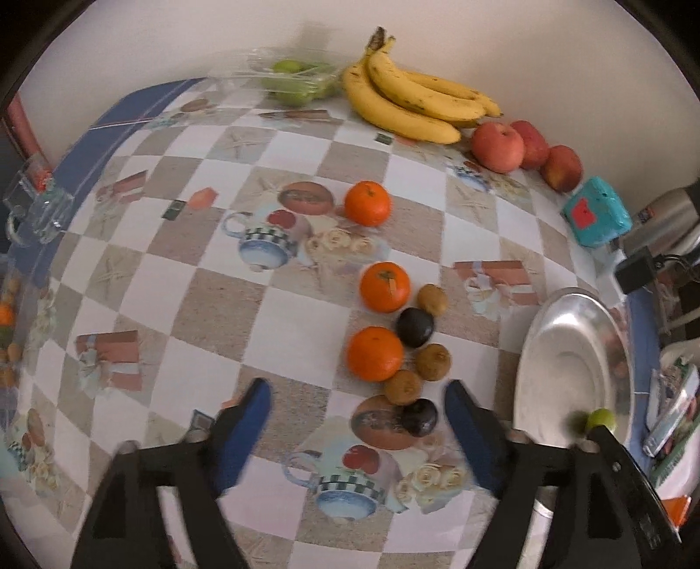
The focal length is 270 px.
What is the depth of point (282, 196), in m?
0.22
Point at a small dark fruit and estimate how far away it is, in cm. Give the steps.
Position in the image: (414, 324)
Edges: (397, 319), (431, 336)
Apparent size = √((431 - 397)² + (336 - 319)²) = 38 px
Physical size ≈ 2.7 cm
Distance from the camera = focal length × physical size / apparent size = 270 × 2.7 / 38 = 19.2 cm
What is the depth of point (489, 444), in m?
0.07
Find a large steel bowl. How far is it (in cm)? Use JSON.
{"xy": [574, 370], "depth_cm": 21.1}
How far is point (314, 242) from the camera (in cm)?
21.2
